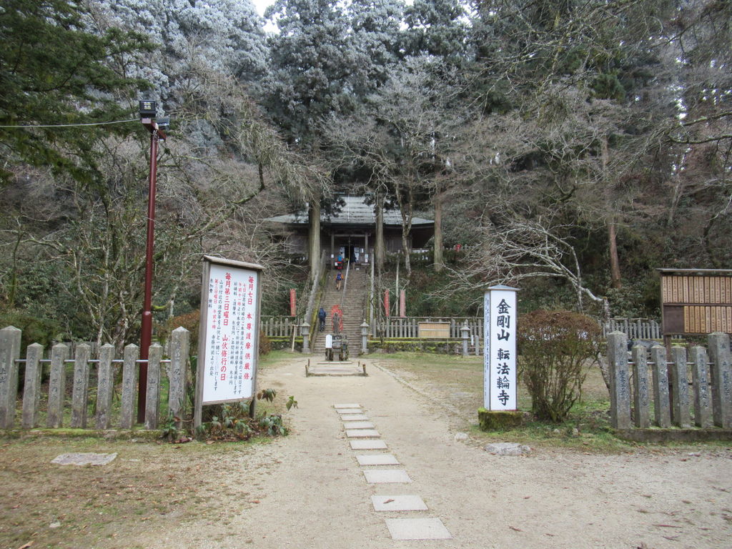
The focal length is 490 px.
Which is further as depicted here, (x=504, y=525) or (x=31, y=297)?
(x=31, y=297)

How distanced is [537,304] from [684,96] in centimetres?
1492

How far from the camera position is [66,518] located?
11.0 ft

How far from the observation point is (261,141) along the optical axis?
33.4ft

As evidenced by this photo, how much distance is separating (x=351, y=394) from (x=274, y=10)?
21.8m

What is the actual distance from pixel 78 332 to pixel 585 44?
11461 mm

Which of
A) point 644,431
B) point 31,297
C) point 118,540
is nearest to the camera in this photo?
point 118,540

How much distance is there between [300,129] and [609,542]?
21.6 meters

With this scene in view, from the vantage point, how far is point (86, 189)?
9195 mm

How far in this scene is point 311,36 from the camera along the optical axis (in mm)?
22141

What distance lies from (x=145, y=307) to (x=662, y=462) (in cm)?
608

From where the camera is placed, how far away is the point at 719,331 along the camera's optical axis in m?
6.73

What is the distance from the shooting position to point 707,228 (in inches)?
721

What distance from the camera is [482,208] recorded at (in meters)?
23.7

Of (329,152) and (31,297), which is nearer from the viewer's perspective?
(31,297)

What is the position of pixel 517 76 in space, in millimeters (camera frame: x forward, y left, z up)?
(7172, -2218, 2910)

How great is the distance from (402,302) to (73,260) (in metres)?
13.4

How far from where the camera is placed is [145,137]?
25.0 ft

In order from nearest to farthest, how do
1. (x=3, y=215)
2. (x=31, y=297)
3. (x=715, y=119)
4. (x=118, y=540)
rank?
(x=118, y=540), (x=715, y=119), (x=3, y=215), (x=31, y=297)

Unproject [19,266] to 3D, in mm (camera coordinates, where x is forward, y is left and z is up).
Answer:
(12336, 8740, 189)

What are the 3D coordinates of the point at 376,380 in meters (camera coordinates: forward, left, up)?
(11.12, -0.24, -2.41)

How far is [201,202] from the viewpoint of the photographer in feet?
39.4

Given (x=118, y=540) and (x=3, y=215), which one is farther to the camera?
(x=3, y=215)
